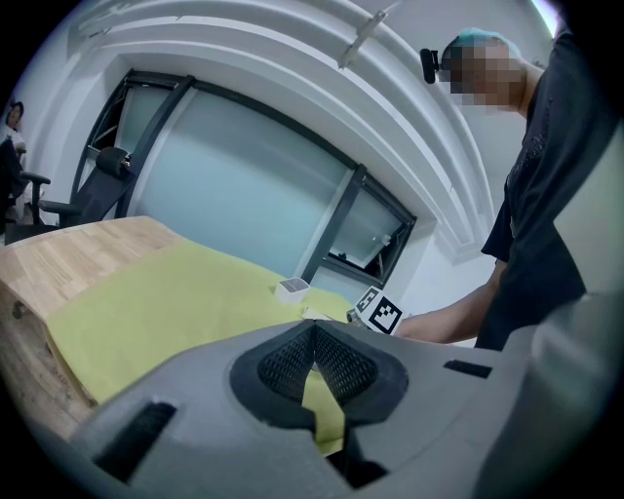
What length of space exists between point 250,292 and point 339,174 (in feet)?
3.742

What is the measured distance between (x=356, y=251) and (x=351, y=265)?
0.162 m

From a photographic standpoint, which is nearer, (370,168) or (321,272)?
(370,168)

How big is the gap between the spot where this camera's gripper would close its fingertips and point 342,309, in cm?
80.5

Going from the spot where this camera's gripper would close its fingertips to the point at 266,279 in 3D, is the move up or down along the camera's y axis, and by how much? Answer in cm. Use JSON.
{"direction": "down", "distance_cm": 10.5}

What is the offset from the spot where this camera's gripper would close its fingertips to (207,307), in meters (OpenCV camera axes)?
(-0.290, 0.105, 0.219)

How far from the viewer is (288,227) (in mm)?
1169

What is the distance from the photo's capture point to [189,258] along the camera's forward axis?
489 mm

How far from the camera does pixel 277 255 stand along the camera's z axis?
3.947ft

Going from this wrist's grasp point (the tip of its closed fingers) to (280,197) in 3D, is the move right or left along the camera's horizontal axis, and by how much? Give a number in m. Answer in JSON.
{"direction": "left", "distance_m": 0.259}

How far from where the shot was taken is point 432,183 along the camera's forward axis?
1045 mm

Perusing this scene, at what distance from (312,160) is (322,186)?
0.229 metres

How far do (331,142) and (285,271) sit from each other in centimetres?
113.4

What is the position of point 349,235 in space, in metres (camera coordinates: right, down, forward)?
(0.367, -0.131, 1.445)

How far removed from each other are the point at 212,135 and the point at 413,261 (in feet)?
6.833

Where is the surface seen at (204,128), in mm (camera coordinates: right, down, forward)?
(-818, -909, 769)

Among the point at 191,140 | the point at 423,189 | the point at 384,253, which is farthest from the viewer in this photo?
the point at 384,253

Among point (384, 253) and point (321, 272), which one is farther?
point (384, 253)

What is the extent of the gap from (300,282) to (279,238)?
57.8cm

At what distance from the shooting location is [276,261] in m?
1.212

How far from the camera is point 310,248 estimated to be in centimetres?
125.3

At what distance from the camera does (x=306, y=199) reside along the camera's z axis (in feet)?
3.783

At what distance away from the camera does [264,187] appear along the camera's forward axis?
103.3cm

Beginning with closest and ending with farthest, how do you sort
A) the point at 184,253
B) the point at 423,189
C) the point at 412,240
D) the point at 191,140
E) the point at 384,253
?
the point at 184,253 → the point at 191,140 → the point at 423,189 → the point at 412,240 → the point at 384,253

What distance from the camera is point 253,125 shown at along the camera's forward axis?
87.6cm

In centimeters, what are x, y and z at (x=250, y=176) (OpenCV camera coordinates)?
(-46.5, -53.1, 98.0)

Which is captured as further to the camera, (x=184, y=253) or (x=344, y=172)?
(x=344, y=172)
